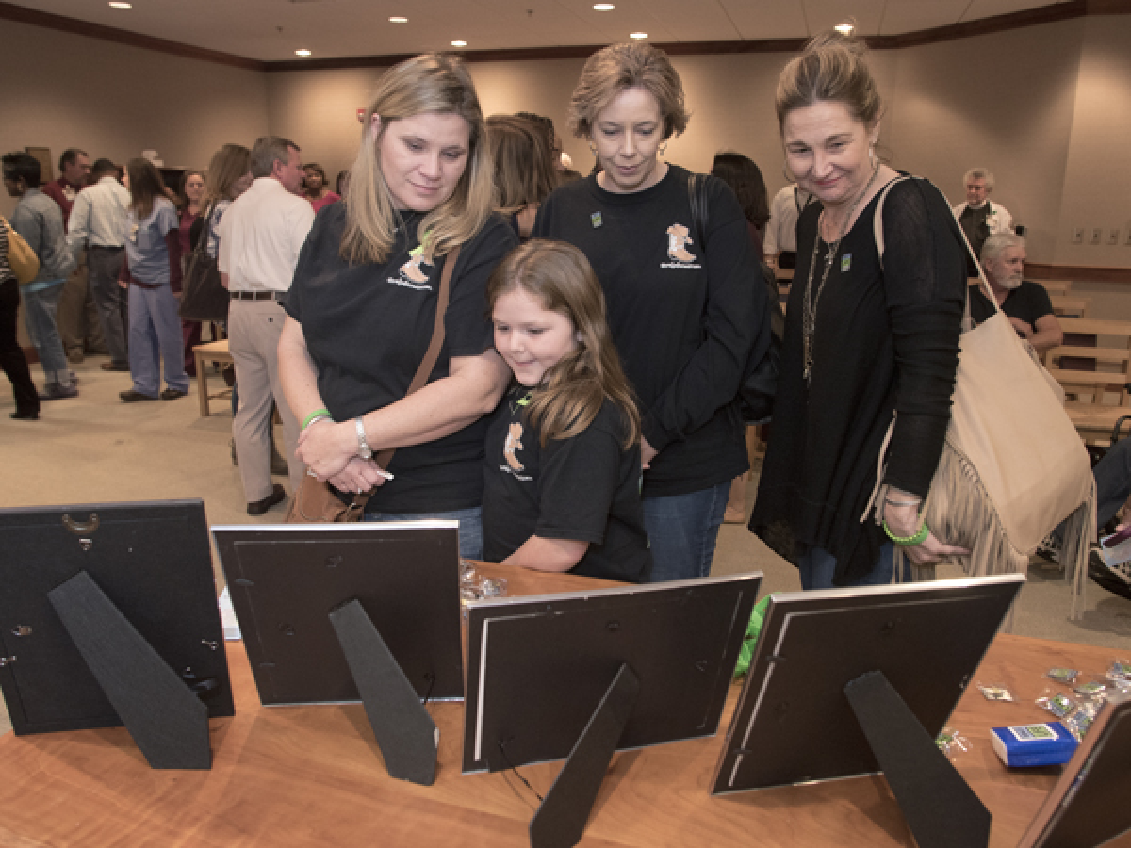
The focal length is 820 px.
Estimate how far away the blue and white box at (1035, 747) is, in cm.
106.8
